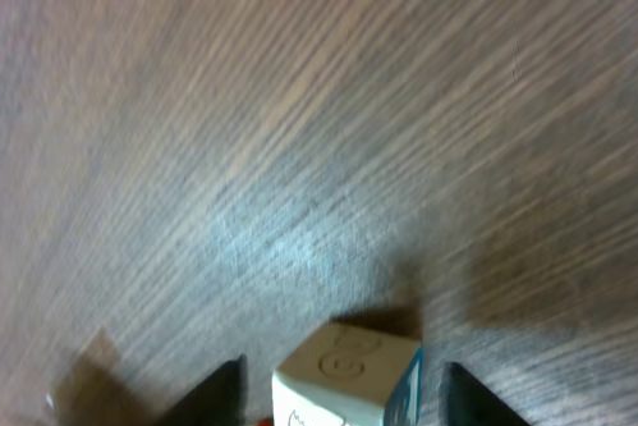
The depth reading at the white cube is 9cm.
